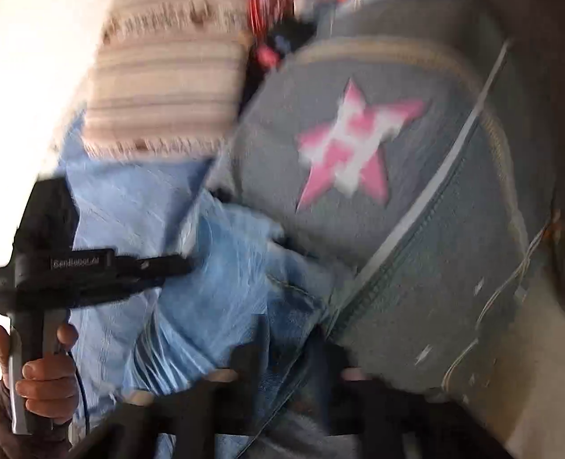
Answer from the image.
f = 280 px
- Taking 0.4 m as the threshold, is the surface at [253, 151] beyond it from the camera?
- No
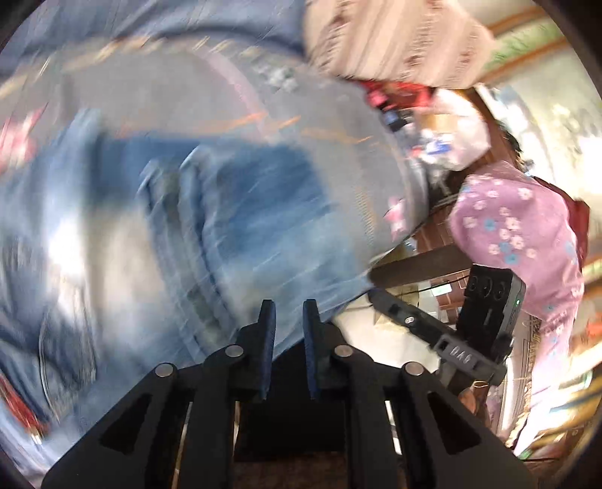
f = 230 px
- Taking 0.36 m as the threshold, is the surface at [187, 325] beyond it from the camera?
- No
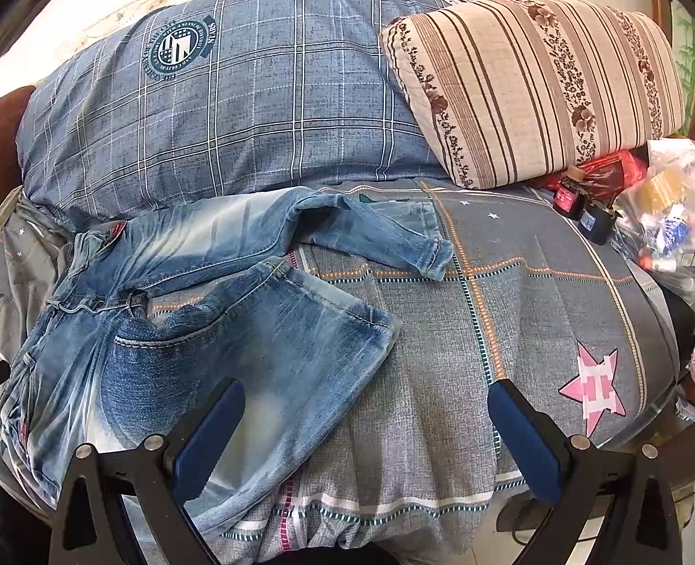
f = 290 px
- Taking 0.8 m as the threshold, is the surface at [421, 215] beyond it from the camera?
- No
